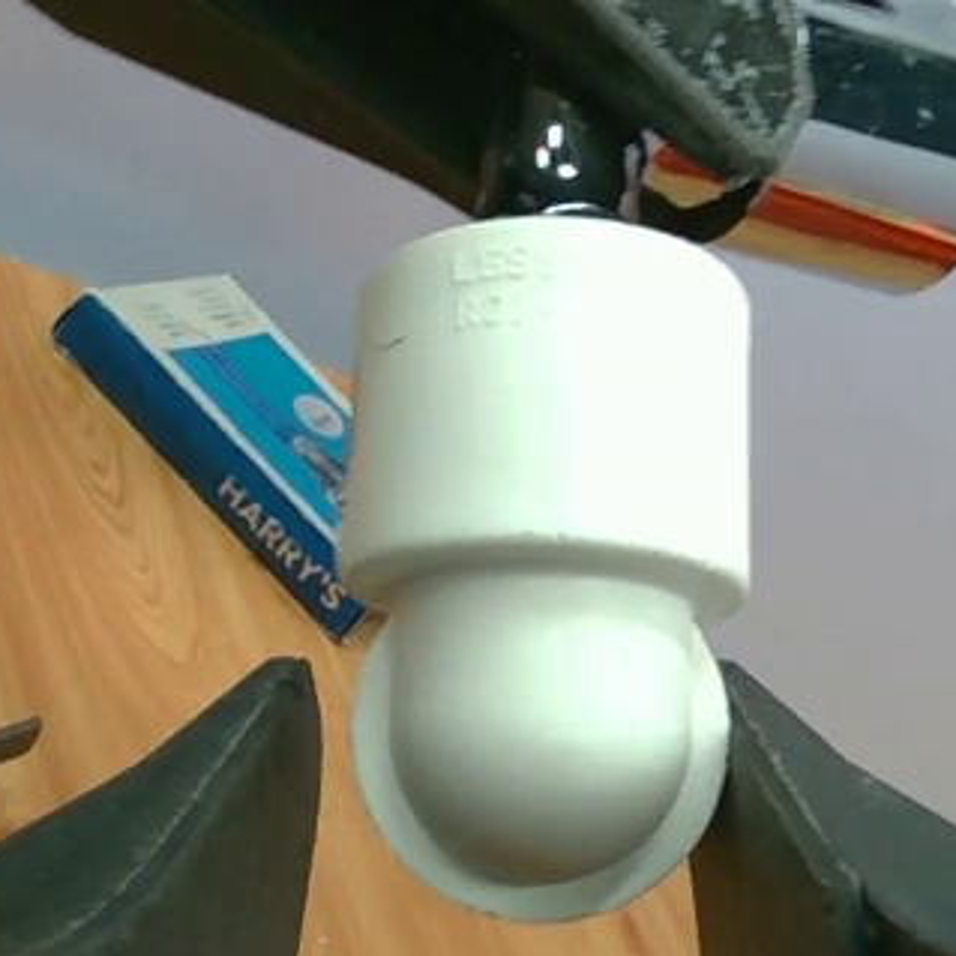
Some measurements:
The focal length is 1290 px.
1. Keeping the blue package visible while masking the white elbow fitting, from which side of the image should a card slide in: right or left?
right
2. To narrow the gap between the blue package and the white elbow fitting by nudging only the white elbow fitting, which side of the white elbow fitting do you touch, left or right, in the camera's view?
right
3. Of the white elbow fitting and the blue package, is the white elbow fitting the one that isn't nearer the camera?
no
